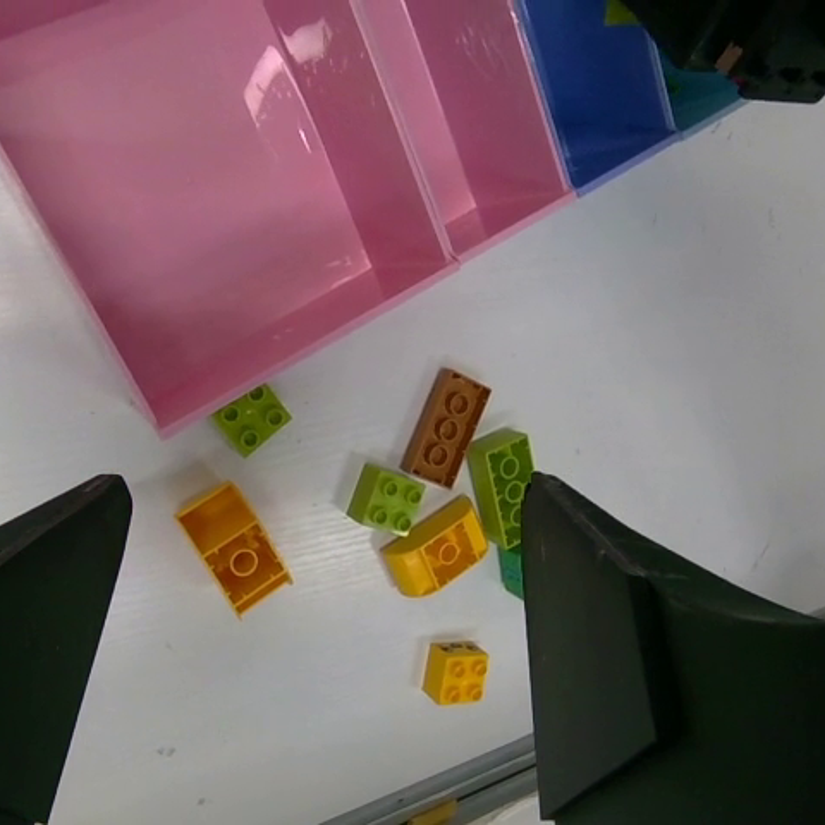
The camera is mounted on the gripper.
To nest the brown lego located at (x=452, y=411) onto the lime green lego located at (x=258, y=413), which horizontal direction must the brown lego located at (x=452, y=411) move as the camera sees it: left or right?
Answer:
Left
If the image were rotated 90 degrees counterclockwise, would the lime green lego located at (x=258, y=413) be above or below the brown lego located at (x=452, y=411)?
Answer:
Below
